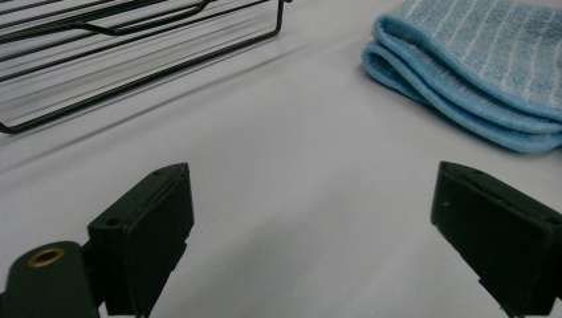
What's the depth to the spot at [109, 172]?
15.8 cm.
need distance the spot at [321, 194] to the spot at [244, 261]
5.3 cm.
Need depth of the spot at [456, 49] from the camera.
19.4 cm.
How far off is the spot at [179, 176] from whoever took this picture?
8.4 cm.
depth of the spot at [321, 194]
15.7 cm.
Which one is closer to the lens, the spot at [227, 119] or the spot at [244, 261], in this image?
The spot at [244, 261].
